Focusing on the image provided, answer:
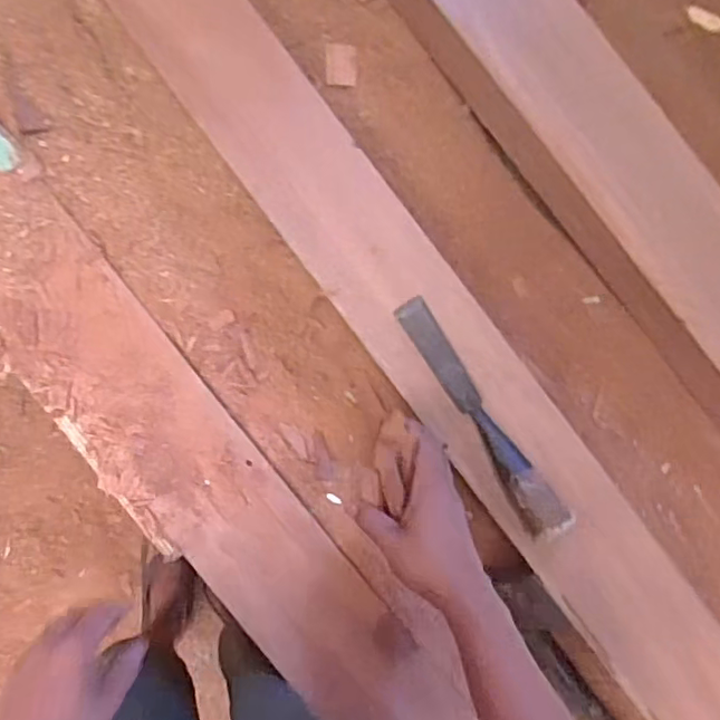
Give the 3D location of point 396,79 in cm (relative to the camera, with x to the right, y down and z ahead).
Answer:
(3.7, -29.4, 71.3)

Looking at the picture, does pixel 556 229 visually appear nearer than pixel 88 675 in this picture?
No

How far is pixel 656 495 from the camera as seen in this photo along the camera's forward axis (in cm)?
69.5

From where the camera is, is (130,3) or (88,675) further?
(130,3)

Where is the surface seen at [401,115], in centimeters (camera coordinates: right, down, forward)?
(4.2, -25.8, 71.6)

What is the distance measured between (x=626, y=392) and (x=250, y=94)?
478 millimetres

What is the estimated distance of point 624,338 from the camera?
2.278ft

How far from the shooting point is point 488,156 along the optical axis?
72.1 centimetres

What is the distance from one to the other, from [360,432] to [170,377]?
0.212m

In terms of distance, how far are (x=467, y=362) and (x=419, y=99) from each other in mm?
298

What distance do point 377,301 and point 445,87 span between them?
10.33 inches

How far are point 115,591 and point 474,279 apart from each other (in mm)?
1008

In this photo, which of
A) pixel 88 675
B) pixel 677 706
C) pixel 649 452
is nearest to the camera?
pixel 88 675

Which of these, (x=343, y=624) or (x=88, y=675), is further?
(x=343, y=624)

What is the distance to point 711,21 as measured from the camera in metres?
0.882

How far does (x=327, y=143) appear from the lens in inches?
24.50

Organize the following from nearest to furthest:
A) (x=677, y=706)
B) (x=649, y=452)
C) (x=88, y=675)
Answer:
1. (x=88, y=675)
2. (x=677, y=706)
3. (x=649, y=452)

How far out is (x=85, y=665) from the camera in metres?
0.453

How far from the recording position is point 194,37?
0.626 m

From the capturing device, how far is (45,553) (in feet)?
4.242

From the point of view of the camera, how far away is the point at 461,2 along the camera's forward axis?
0.637 meters

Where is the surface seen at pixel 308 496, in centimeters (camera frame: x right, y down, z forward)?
(-5.5, 14.5, 68.0)

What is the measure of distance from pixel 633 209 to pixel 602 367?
160 millimetres
